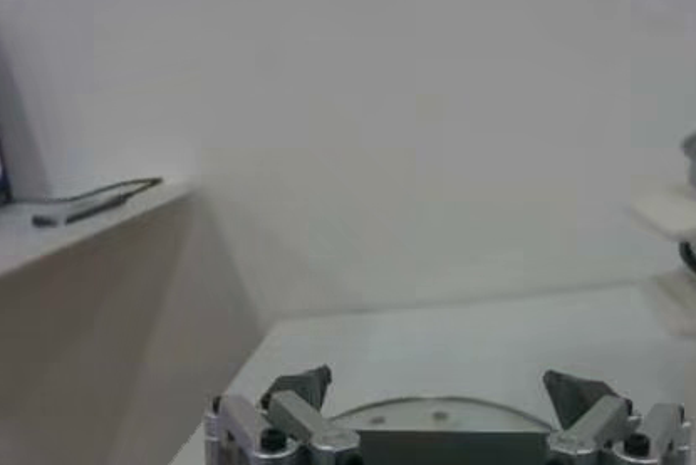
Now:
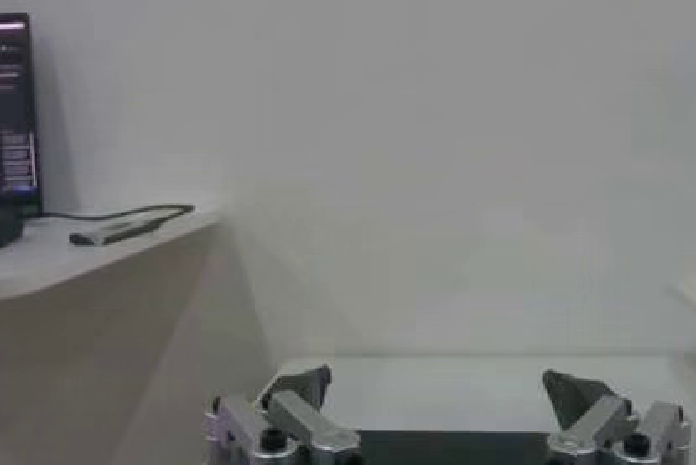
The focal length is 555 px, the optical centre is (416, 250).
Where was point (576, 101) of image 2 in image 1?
[540, 32]
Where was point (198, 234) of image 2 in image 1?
[171, 206]
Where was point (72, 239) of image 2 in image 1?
[35, 221]
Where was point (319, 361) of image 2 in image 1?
[307, 322]
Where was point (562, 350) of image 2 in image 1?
[548, 288]
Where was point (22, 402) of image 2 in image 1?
[23, 389]
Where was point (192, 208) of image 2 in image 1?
[159, 181]
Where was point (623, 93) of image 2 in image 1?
[588, 18]
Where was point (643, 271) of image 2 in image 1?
[622, 201]
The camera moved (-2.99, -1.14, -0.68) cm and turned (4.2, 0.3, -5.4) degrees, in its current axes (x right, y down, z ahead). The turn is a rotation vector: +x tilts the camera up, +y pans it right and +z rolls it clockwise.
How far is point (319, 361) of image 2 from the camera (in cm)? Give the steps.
Same point in image 1: (307, 322)
Lens distortion: small
With the camera's turn undone = (307, 322) rotated by (-4.2, -0.3, 5.4) degrees = (294, 353)
Shift in x = 294 − 319 = -25 px
Pixels from centre = 294 − 416 = -122 px
Depth = (focal length × move right − pixels from centre × move ahead) ÷ shift = (555 × (-2.99) − (-122) × (-0.68)) ÷ (-25) = (-1659.45 − 82.96) ÷ (-25) = -1742.41 ÷ (-25) = 69.7 cm
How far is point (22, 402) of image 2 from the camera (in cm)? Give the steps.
Same point in image 1: (23, 389)
Lens distortion: small
With the camera's turn undone = (23, 389) rotated by (-4.2, -0.3, 5.4) degrees = (-2, 395)
Shift in x = -2 − 22 = -24 px
Pixels from centre = -2 − 416 = -418 px
Depth = (focal length × move right − pixels from centre × move ahead) ÷ shift = (555 × (-2.99) − (-418) × (-0.68)) ÷ (-24) = (-1659.45 − 284.24) ÷ (-24) = -1943.69 ÷ (-24) = 81.0 cm
